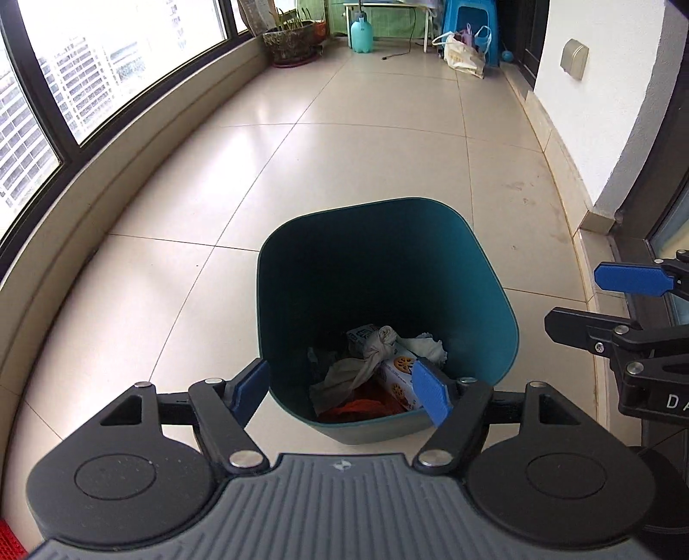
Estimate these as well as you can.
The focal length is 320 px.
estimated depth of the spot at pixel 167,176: 36.1 in
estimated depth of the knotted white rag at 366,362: 16.0 in
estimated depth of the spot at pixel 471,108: 39.0 in
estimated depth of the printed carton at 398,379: 15.5 in
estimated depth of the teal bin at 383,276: 16.4 in
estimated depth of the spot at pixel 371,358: 16.0 in
